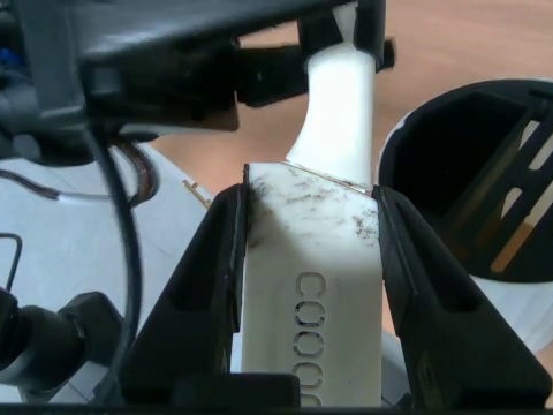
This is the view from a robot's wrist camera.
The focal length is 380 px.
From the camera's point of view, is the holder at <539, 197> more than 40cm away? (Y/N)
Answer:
N
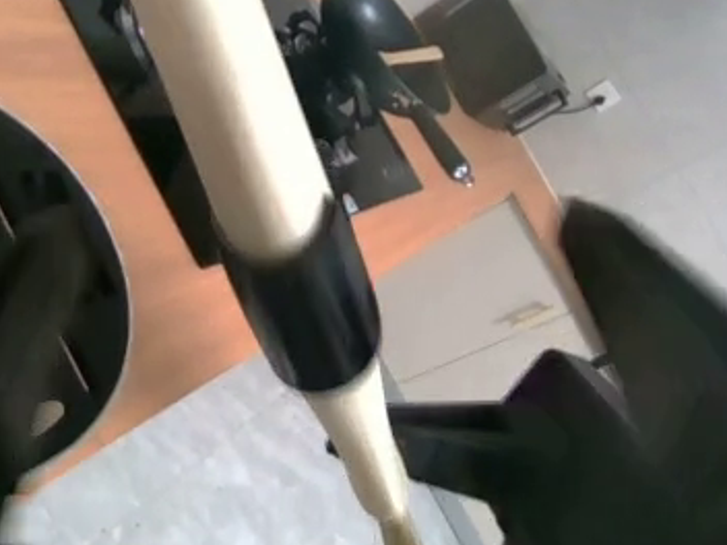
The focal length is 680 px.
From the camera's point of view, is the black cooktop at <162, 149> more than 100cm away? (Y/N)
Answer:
N
